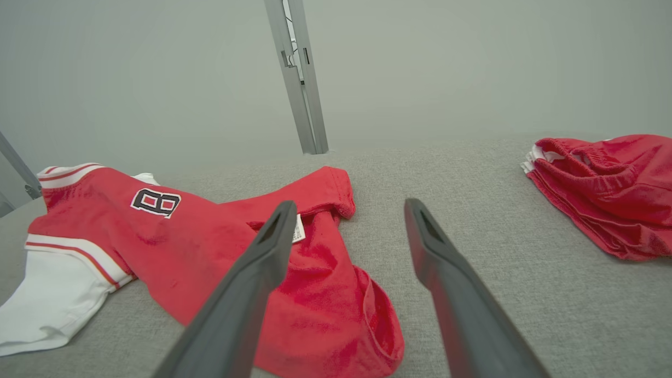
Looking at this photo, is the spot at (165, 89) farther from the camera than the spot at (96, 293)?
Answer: Yes.
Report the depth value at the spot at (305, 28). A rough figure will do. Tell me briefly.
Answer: In camera coordinates, the spot at (305, 28) has a depth of 23 in.
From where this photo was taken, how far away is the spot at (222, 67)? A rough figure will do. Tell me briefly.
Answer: The range from the camera to the spot at (222, 67) is 26 in.
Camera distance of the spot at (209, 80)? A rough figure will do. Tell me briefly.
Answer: The spot at (209, 80) is at a depth of 26 in.
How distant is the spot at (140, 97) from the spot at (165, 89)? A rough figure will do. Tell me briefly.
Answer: The distance separating the spot at (165, 89) and the spot at (140, 97) is roughly 3 in.
